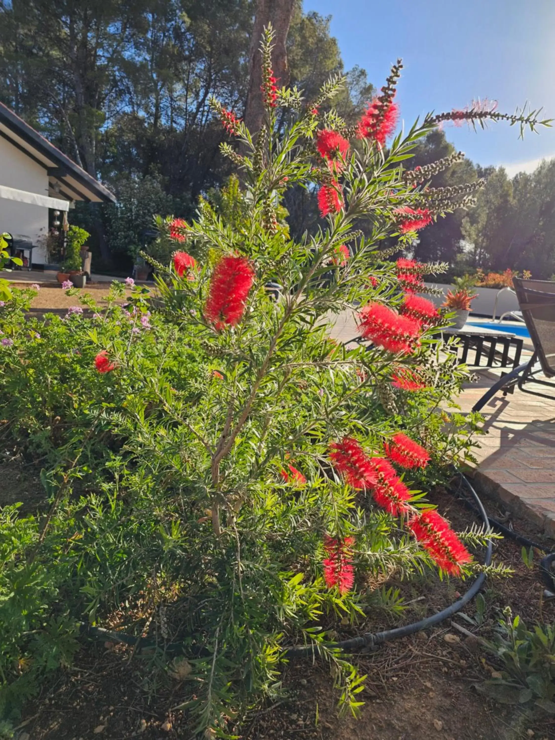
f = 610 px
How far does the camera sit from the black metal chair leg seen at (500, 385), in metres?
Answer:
2.91 metres.
